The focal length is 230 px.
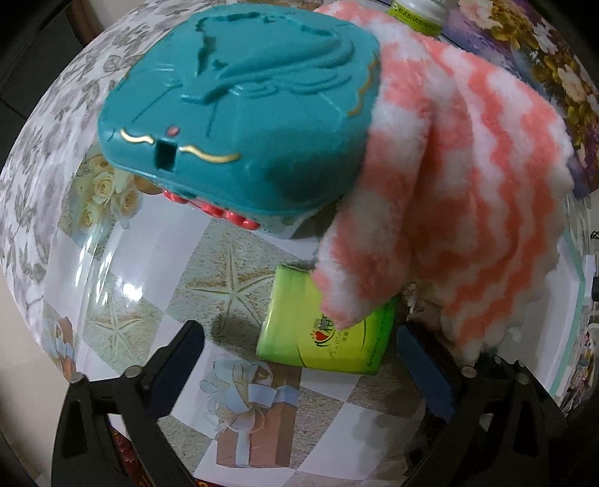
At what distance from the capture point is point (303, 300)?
0.104 metres

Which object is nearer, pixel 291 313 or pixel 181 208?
pixel 291 313

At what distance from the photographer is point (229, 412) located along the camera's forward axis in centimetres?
11.6

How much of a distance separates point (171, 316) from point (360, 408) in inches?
5.29

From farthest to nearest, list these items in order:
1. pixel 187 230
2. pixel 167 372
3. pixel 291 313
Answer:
pixel 187 230 > pixel 291 313 > pixel 167 372

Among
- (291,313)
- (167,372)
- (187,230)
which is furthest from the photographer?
(187,230)

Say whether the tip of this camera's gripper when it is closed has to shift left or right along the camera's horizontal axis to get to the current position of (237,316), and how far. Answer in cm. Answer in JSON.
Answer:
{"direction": "left", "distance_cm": 3.4}

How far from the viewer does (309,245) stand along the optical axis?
13.0cm

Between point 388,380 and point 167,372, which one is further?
point 388,380

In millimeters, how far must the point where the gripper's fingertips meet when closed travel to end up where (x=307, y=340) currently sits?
28

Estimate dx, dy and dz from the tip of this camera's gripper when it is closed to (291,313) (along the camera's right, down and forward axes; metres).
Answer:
(-0.003, -0.009, -0.027)

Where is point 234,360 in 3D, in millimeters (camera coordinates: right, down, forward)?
(-38, 60, 121)

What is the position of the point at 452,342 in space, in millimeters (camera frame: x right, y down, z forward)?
(63, 35, 73)

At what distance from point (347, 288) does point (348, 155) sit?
0.111 feet

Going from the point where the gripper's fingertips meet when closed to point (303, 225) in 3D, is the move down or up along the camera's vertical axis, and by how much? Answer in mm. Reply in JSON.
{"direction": "up", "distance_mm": 53}

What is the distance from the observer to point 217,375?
0.390 ft

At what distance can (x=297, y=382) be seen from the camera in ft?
0.405

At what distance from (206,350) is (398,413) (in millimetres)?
140

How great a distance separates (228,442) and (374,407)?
10.2cm

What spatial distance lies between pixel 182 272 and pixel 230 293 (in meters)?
0.032

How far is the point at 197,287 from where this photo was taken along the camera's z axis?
122mm

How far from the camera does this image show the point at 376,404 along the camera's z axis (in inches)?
4.97

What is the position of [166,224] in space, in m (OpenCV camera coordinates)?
(-0.080, -0.020, 0.122)

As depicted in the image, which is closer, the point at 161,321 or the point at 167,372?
the point at 167,372

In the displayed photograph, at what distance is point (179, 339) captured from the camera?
0.086 meters

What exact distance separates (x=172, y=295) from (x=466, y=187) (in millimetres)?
144

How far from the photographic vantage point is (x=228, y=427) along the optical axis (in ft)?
0.375
